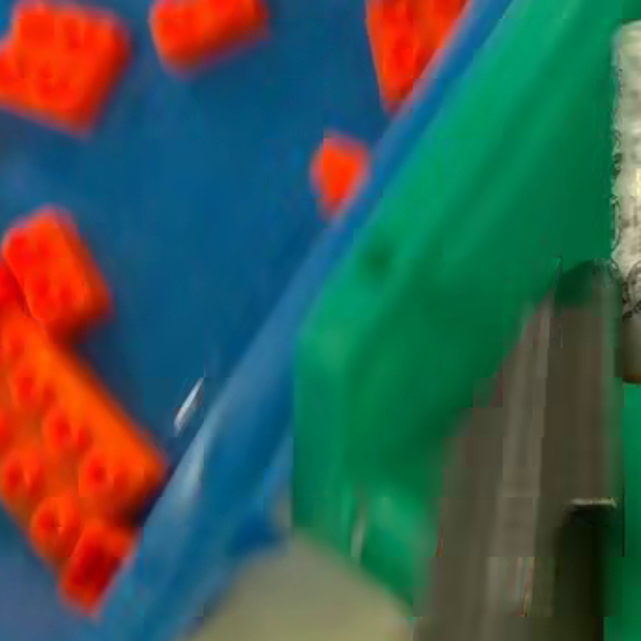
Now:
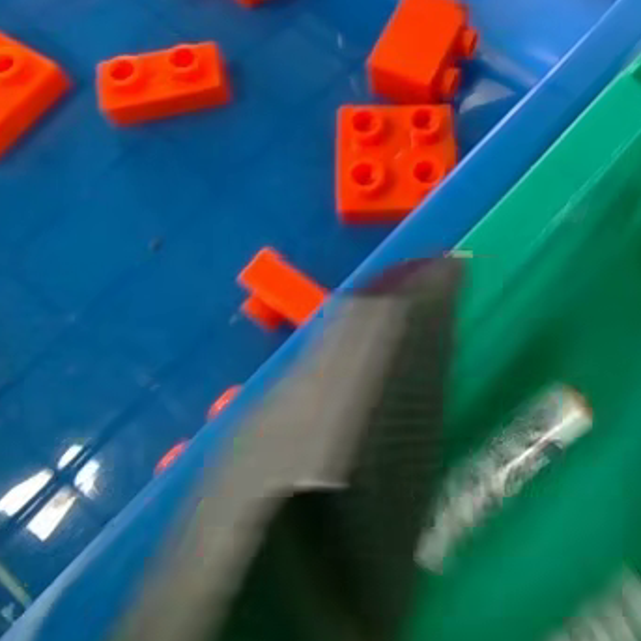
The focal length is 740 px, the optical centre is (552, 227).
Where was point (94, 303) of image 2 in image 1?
[198, 224]
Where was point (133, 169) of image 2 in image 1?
[201, 100]
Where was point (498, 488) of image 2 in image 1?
moved
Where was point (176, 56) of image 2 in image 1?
out of view
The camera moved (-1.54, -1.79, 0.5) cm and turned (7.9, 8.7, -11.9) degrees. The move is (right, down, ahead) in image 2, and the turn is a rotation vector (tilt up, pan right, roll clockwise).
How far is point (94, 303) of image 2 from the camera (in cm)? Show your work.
Match in image 1: (198, 224)
Lens distortion: too large to triangulate
Depth ≈ 19.7 cm
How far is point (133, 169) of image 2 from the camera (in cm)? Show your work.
Match in image 1: (201, 100)
Lens distortion: small
With the camera's turn undone = (201, 100) rotated by (-7.9, -8.7, 11.9) degrees = (89, 111)
Parallax in y = 111 − 169 = -58 px
Pixels from centre = 111 − 227 = -116 px
Depth = (focal length × move down − pixels from centre × move ahead) ÷ parallax = (740 × (-1.79) − (-116) × 0.5) ÷ (-58) = (-1324.6 − (-58)) ÷ (-58) = -1266.6 ÷ (-58) = 21.8 cm
